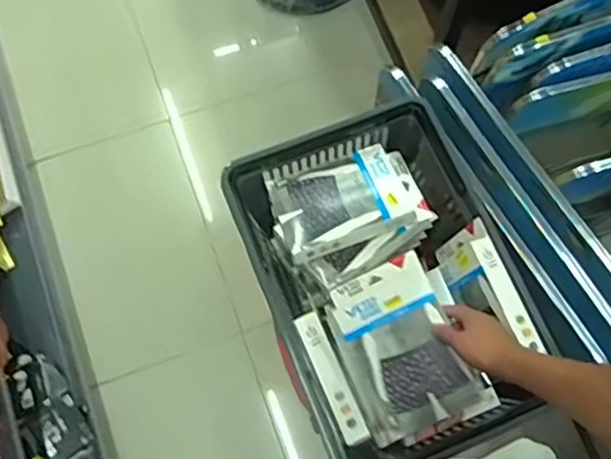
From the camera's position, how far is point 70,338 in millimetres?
1533

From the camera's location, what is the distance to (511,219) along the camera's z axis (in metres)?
0.978

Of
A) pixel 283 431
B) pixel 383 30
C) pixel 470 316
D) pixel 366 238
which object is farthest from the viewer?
pixel 383 30

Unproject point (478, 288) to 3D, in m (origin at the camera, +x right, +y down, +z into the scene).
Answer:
(0.237, 0.081, 0.873)

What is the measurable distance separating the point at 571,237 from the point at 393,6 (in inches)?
41.74

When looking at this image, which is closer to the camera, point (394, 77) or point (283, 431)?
point (394, 77)

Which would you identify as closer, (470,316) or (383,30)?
(470,316)

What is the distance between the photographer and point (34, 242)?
1.573 metres

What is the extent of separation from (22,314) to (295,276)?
0.774 meters

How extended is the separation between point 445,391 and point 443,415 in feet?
0.096

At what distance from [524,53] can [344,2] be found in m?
0.955

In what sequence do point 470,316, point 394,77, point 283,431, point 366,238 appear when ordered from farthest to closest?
point 283,431 → point 394,77 → point 366,238 → point 470,316

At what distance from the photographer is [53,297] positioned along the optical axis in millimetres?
1554

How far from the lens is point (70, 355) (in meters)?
1.497

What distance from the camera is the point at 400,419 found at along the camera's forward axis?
0.808 meters

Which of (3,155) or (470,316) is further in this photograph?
(3,155)

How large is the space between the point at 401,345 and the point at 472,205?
0.237 metres

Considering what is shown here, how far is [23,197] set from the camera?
1.612 m

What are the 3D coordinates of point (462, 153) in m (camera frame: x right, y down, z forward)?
(0.251, -0.122, 1.021)

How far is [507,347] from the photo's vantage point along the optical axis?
2.304ft

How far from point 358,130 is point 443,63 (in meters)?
0.218

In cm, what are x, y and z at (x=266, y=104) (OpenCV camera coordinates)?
(-11.2, -35.6, 184.9)

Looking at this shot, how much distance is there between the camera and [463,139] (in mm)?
1020
